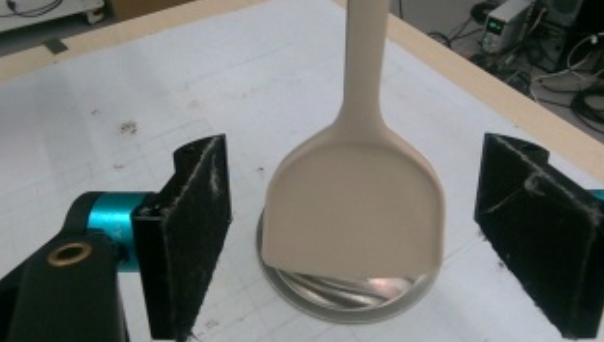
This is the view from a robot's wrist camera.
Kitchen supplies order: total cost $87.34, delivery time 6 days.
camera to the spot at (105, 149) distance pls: Somewhere near 418 mm.
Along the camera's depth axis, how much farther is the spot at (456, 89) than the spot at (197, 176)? Approximately 376 mm.
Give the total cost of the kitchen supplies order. The total cost of the order is $87.34.
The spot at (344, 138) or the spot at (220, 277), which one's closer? The spot at (344, 138) is in front.
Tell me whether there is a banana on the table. No, there is no banana on the table.
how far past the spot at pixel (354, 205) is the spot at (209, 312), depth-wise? Looks like 94 mm.
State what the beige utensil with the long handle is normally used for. It is a spatula, normally used for turning or stirring food while cooking.
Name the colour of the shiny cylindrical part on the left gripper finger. It is teal blue.
